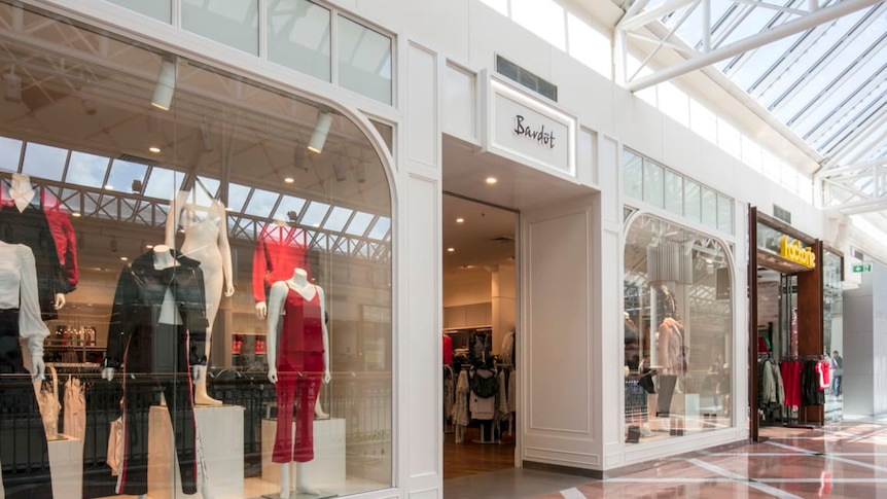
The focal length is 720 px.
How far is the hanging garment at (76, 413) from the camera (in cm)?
370.7
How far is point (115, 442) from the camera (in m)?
3.84
